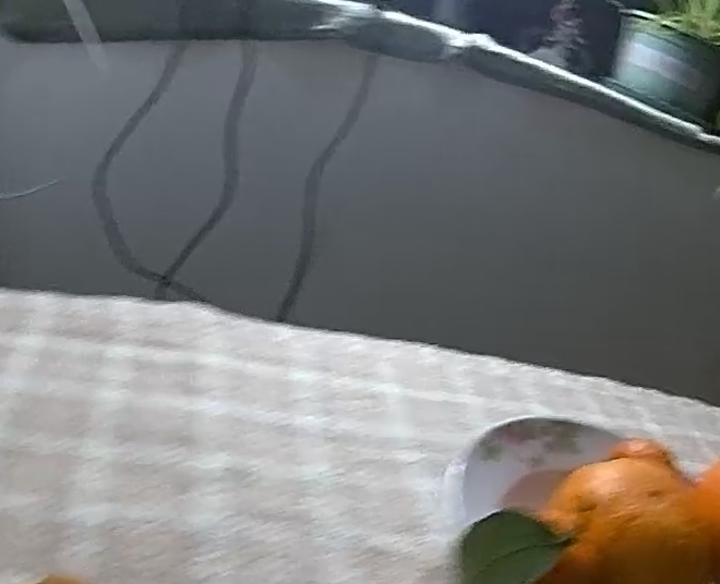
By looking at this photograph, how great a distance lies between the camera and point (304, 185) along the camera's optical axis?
0.647m

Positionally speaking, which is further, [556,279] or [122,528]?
[556,279]

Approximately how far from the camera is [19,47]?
533 millimetres

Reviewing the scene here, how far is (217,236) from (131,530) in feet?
1.452

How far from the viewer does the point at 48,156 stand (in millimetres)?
578

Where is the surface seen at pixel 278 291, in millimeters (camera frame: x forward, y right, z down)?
(706, -85, -1)

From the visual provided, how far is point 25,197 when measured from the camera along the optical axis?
58.9 centimetres

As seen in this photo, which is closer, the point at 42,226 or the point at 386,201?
the point at 42,226

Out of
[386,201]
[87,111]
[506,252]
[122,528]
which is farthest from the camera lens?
[506,252]

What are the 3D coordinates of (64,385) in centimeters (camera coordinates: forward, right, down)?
(29.5, -14.0, 4.0)

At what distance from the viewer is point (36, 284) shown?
2.059 ft

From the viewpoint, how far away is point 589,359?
2.692 ft

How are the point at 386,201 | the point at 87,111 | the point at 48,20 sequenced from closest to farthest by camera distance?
1. the point at 48,20
2. the point at 87,111
3. the point at 386,201

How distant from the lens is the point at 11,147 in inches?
22.50

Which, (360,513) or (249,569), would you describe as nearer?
(249,569)

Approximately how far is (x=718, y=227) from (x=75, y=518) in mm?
799

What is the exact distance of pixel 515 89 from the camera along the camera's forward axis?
2.139ft

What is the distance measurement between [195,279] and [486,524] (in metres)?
0.506

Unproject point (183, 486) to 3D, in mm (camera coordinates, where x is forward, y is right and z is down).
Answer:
(258, -72, 78)

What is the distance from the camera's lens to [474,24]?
1354 mm

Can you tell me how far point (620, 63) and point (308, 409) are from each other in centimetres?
68.5

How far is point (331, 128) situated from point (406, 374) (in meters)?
0.315

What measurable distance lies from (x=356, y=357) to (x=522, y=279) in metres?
0.408
